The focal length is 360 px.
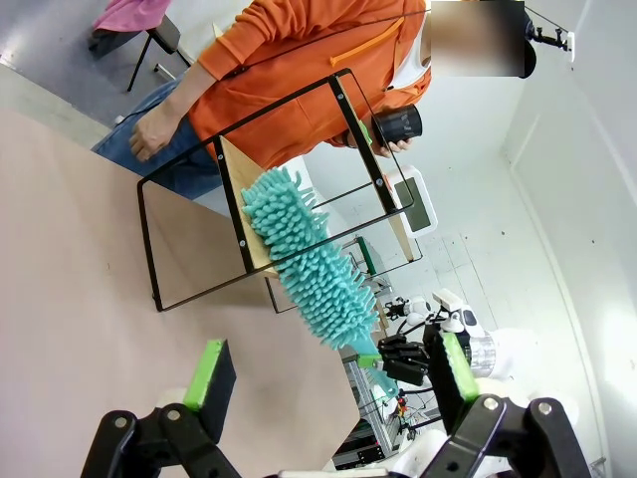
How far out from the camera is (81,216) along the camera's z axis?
1.208ft

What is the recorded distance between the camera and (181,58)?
2.104 metres

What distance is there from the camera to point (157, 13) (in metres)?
1.234

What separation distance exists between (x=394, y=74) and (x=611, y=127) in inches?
68.85

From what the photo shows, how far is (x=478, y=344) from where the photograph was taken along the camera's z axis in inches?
21.42

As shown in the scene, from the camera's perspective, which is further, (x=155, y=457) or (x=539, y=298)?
(x=539, y=298)

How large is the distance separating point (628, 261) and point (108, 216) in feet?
8.981

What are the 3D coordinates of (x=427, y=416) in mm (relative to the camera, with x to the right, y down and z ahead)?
(833, 1323, 2461)

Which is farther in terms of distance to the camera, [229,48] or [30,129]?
[229,48]

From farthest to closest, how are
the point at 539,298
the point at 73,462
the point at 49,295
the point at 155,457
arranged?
the point at 539,298
the point at 49,295
the point at 73,462
the point at 155,457

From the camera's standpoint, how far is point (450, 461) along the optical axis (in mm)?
68

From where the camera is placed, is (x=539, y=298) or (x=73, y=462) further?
(x=539, y=298)

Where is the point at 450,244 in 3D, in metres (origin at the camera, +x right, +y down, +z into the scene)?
(1.301, 0.000, 3.405)

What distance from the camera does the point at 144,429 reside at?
0.295ft

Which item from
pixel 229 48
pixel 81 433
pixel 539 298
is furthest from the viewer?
pixel 539 298

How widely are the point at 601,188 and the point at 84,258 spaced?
8.658 ft

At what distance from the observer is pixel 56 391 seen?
251mm

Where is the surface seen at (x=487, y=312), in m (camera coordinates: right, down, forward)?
(1.655, 0.666, 3.236)

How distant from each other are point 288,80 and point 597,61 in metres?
1.840

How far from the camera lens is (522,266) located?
10.478ft

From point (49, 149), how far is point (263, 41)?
37.8 cm

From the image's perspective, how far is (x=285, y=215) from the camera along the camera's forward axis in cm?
45.4

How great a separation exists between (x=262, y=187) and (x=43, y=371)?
1.118 feet
